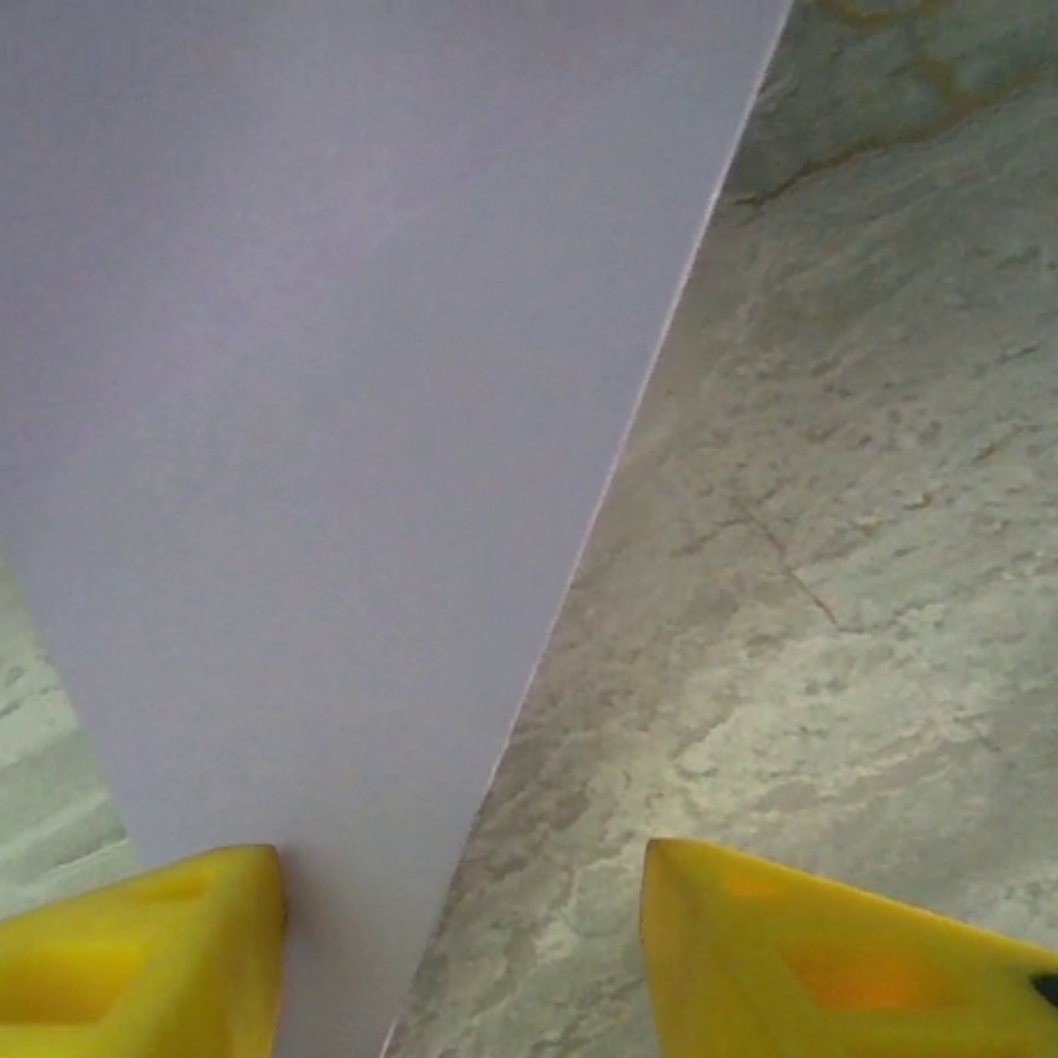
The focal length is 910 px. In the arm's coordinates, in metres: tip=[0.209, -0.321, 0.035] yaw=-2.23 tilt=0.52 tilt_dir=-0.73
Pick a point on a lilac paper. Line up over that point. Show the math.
Lilac paper: at (288, 293)
Where the gripper would land: (452, 846)
Error right in the picture: about -0.020 m
Error up in the picture: about 0.069 m
Picture right, in the arm's axes = (cos(yaw), sin(yaw)) = (cos(-2.23), sin(-2.23)) = (-0.612, -0.790)
Picture up, in the arm's axes = (-sin(yaw), cos(yaw)) = (0.790, -0.612)
Move = error right * picture right + error up * picture up = -0.020 * (-0.612, -0.790) + 0.069 * (0.790, -0.612) = (0.067, -0.026) m
Target = tip + move = (0.209, -0.321) + (0.067, -0.026) = (0.276, -0.347) m
Length of the move = sqrt(0.067^2 + (-0.026)^2) = 0.072 m
Already lined up (within 0.02 m)? 0.072 >= 0.02, so no
